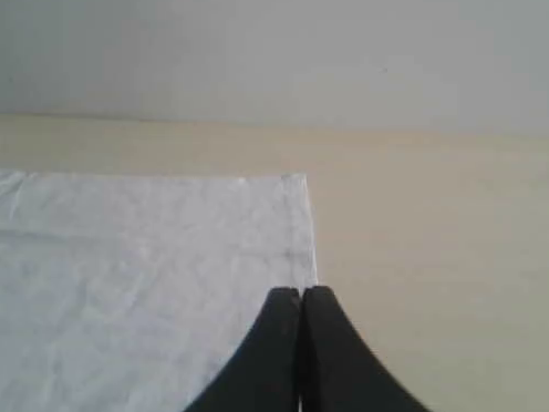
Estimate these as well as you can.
<question>Give me the range from the camera to pixel (147, 359).
a: 37.1 cm b: 23.5 cm</question>
<answer>a</answer>
<question>Pick the farther one: pixel (496, 155) or pixel (516, 280).
a: pixel (516, 280) b: pixel (496, 155)</question>
<answer>b</answer>
<question>What depth does the camera see pixel (159, 42) at?
a: 33.3 cm b: 63.4 cm</question>
<answer>b</answer>
